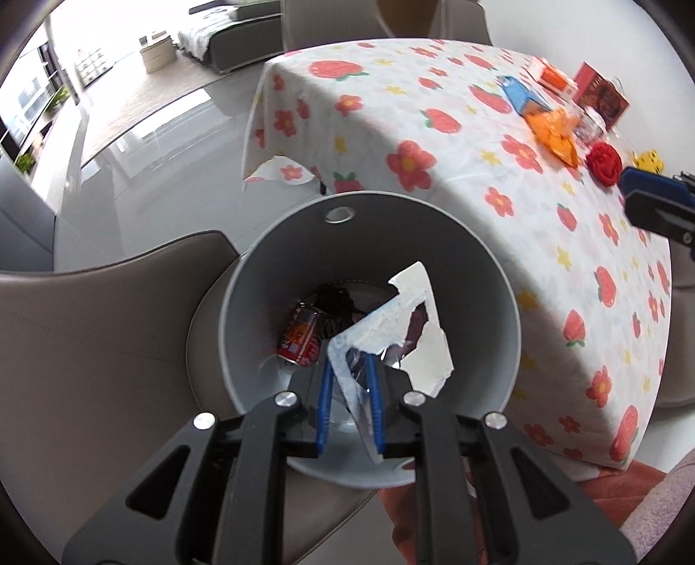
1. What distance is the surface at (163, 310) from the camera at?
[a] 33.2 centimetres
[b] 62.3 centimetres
a
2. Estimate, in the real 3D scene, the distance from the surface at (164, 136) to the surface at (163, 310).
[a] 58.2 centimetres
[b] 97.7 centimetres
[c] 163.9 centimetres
c
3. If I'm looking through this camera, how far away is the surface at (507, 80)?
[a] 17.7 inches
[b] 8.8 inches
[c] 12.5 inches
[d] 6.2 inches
c
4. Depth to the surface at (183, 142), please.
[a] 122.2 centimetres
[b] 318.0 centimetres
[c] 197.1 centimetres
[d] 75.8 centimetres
a
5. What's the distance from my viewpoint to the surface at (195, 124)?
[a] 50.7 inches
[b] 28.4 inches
a
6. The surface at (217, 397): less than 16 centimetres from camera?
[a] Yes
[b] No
b
